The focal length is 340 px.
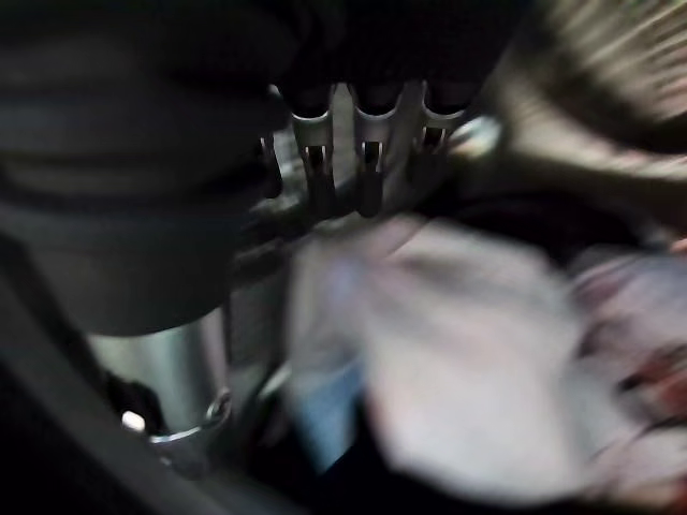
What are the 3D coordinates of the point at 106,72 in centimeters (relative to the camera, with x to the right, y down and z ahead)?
(-2.5, -2.2, 3.8)

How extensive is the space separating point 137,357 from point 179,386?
1.1 centimetres

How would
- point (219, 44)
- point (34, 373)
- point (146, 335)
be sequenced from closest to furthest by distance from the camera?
point (219, 44) → point (146, 335) → point (34, 373)

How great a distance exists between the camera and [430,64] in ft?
0.21

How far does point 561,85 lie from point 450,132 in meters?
0.10

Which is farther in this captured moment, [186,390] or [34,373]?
[34,373]

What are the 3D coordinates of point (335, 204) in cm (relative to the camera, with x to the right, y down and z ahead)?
(0.3, -2.8, 13.4)

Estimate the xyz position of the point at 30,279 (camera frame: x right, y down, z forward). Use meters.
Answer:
(-0.102, 0.002, 0.116)

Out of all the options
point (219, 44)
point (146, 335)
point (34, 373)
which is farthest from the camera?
point (34, 373)

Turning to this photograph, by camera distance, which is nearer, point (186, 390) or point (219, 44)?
point (219, 44)

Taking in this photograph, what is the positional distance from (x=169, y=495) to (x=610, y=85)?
24.8 centimetres

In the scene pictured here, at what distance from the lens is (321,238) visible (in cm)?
15.2

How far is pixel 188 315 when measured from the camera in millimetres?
64

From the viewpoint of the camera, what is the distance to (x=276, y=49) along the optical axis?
1.82 inches

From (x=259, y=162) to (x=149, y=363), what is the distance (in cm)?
4.4

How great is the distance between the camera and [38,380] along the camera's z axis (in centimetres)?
11.4

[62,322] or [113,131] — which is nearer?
[113,131]

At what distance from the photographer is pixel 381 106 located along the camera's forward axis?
0.10 meters

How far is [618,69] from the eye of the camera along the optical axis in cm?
15.1

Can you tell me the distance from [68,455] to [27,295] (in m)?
0.06

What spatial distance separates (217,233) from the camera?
0.06m

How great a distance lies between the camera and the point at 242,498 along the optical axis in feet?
0.41

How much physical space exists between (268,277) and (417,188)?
74mm
